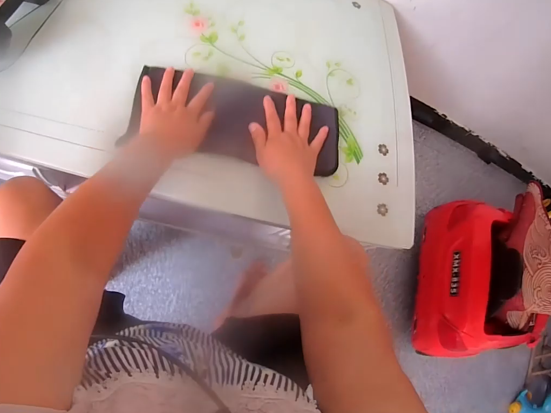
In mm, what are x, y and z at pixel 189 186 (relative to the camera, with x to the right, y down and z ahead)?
(-131, -30, 498)

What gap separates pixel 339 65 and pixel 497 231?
2.765ft

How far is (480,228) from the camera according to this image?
3.259 ft

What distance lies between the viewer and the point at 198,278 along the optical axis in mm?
934

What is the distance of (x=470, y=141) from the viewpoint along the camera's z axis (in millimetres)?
1514

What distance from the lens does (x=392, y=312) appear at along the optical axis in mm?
1240

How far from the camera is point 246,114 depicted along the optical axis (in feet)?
1.814

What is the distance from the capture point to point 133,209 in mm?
365

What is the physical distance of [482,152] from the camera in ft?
5.232

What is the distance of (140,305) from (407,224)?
0.720 m

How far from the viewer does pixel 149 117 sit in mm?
472

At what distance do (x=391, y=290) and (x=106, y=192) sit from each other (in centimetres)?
117.6

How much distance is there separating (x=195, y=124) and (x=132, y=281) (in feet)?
1.860

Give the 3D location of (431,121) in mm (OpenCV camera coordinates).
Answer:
(810, -394, 1511)

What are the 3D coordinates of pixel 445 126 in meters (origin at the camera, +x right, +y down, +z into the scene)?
(0.898, -0.371, 1.522)

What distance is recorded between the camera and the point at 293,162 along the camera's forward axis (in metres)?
0.555
